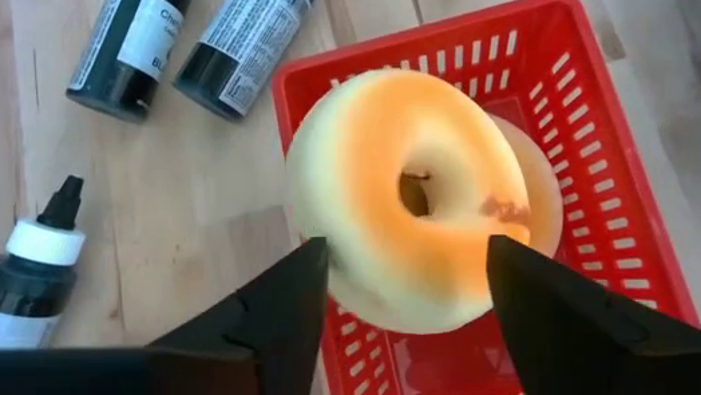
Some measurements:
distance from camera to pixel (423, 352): 0.202 m
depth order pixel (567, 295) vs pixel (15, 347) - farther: Pixel (15, 347)
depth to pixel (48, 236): 0.203 m
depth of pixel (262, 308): 0.071 m
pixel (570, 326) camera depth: 0.068 m
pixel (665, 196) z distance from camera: 0.199 m
